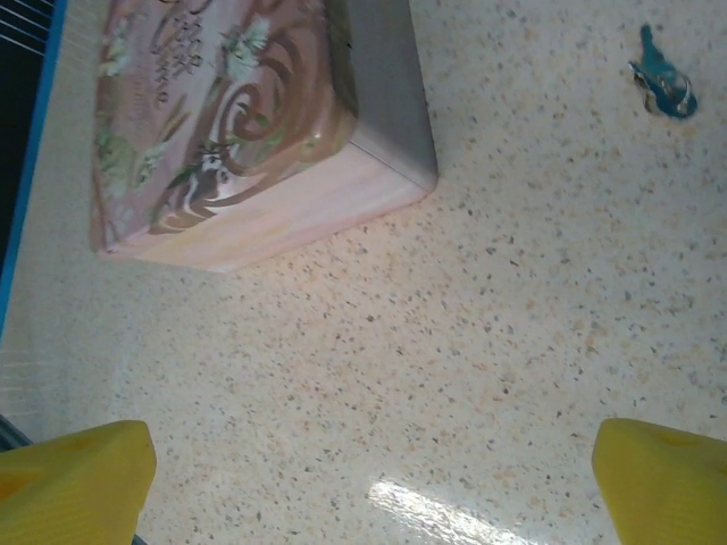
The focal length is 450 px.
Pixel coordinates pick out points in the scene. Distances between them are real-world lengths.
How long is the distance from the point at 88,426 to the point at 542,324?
15.77 inches

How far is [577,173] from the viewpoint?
182mm

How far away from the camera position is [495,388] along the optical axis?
0.189 metres

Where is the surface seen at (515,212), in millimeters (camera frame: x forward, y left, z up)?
(195, -66, 28)

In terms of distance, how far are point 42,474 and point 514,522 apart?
169 millimetres

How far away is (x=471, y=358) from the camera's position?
19.7 centimetres

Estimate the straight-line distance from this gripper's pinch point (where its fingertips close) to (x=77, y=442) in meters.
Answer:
0.056

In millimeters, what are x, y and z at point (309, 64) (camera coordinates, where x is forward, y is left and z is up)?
(159, 20, 77)

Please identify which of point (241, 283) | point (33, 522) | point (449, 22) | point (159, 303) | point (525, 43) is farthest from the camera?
point (159, 303)

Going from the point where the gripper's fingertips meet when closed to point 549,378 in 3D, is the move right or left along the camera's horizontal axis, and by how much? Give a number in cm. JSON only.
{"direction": "right", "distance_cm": 7.2}

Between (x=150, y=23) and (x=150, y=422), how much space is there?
0.891 ft

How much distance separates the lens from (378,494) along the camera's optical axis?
0.215 m

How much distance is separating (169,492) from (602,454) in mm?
311

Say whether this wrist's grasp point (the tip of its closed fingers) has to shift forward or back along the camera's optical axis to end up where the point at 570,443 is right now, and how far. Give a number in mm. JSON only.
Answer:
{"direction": "forward", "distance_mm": 77}

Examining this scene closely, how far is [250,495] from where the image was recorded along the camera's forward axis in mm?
265

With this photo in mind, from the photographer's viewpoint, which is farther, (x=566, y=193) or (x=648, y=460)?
(x=566, y=193)

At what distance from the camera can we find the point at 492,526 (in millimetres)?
182

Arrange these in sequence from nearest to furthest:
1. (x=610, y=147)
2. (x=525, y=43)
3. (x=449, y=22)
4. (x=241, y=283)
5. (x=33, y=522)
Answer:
(x=33, y=522) < (x=610, y=147) < (x=525, y=43) < (x=449, y=22) < (x=241, y=283)

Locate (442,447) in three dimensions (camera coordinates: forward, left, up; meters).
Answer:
(0.200, -0.035, -0.077)

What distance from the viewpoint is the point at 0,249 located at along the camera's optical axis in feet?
2.015

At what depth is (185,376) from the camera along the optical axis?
12.51 inches

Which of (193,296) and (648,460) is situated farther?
(193,296)

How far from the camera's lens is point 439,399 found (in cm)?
20.4

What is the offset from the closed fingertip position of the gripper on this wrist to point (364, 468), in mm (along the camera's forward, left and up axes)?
(129, 2, -61)

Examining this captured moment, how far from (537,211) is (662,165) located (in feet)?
0.154

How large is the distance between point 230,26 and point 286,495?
239 mm

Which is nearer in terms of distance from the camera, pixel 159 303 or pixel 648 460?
pixel 648 460
